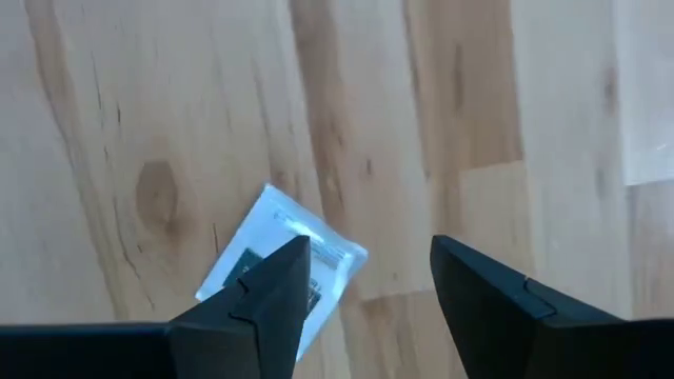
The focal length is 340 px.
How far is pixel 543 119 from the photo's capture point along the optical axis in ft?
0.45

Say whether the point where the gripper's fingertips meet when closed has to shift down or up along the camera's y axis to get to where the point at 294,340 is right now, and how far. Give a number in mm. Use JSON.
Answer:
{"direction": "down", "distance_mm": 19}

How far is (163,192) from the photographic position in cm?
13.4

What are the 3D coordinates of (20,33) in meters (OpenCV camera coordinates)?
(-0.119, -0.058, 0.125)

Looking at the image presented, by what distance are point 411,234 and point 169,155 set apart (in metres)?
0.10

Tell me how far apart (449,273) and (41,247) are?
0.15m

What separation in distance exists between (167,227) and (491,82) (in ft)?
0.46

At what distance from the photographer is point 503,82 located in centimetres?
13.5

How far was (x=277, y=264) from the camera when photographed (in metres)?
0.08

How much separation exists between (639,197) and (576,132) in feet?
0.13

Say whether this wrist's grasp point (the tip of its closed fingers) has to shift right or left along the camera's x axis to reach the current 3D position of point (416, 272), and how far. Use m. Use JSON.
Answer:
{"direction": "right", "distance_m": 0.020}

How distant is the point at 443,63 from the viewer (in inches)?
5.25

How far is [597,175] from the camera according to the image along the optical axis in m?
0.14

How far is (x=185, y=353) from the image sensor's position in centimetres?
3.8

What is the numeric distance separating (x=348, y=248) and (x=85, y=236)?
105 millimetres

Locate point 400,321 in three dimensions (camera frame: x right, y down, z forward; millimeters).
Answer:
(24, 56, 145)

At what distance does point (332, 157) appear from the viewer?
13.5 cm

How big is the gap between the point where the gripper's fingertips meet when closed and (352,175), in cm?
3.8

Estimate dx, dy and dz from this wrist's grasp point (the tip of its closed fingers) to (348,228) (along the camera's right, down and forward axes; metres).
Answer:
(-0.009, -0.003, 0.030)

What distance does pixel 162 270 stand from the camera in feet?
0.45

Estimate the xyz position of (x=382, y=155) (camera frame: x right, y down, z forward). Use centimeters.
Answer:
(1.6, -1.4, 13.6)

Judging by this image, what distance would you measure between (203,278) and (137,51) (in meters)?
0.09
